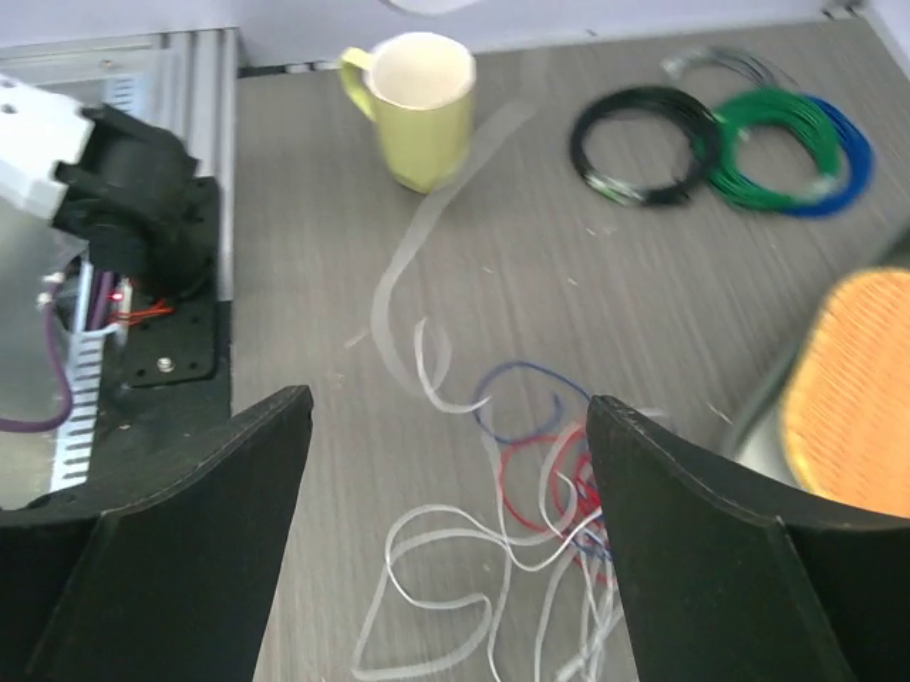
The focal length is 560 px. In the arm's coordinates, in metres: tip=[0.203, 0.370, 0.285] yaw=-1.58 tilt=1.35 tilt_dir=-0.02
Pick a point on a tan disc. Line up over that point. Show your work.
Tan disc: pixel (845, 422)
Spot straight below the gripper: (441, 542)
Offset right in the picture ≈ 0.256 m
Offset up in the picture ≈ 0.063 m
Picture right, in the arm's axes = (cos(yaw), sin(yaw)) = (cos(-1.58), sin(-1.58)) = (-0.009, -1.000)
Picture up, in the arm's axes = (-sin(yaw), cos(yaw)) = (1.000, -0.009)
Move = offset right × picture right + offset up × picture up = 0.256 × (-0.009, -1.000) + 0.063 × (1.000, -0.009) = (0.061, -0.257) m
Target = tip + move = (0.203, 0.370) + (0.061, -0.257) = (0.264, 0.113) m
Length of the move = √(0.061² + (-0.257)²) = 0.264 m
Already lined up (within 0.02 m)? 0.264 ≥ 0.02, so no
